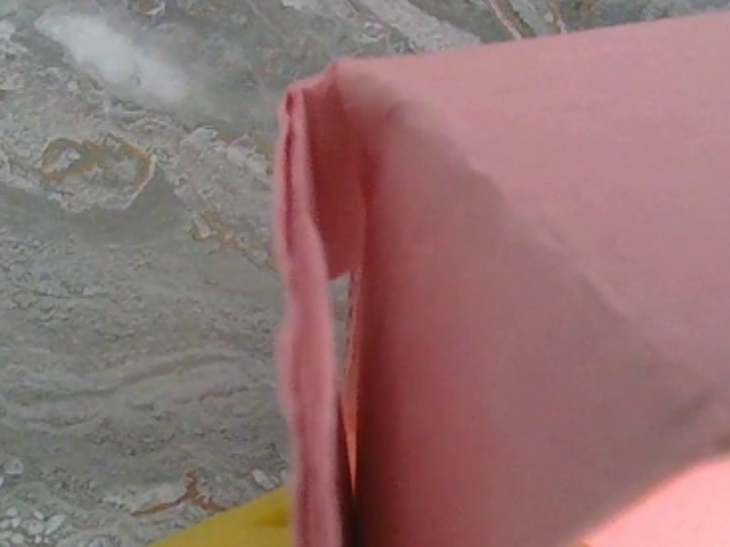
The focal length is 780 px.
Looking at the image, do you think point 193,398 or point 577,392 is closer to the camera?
point 577,392

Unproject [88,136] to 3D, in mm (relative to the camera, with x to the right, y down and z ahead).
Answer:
(-57, -28, 159)

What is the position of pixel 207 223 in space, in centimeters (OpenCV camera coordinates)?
(-3.3, -1.1, 16.4)

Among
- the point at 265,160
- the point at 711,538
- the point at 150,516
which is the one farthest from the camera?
the point at 265,160

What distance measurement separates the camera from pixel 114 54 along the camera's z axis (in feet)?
0.537

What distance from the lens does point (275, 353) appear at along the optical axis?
164 millimetres

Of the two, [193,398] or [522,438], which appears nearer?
[522,438]

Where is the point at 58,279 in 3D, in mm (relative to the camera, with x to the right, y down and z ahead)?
(-60, 1, 152)

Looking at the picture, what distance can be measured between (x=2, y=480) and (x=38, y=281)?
0.037 metres

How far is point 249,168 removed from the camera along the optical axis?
169mm

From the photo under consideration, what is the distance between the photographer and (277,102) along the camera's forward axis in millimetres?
174

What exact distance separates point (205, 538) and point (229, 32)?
12.7 cm

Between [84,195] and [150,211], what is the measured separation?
0.013 meters

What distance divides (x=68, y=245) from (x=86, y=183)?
0.013m

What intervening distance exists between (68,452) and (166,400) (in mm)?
20

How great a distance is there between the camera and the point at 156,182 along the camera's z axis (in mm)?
162

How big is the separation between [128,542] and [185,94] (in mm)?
92

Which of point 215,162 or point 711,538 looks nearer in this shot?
point 711,538

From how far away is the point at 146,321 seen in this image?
0.513ft

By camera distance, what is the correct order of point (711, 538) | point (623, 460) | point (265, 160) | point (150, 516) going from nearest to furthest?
point (623, 460), point (711, 538), point (150, 516), point (265, 160)

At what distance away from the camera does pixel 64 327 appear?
151mm

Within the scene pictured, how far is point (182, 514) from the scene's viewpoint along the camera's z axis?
5.99 inches

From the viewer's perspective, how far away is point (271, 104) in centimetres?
17.4
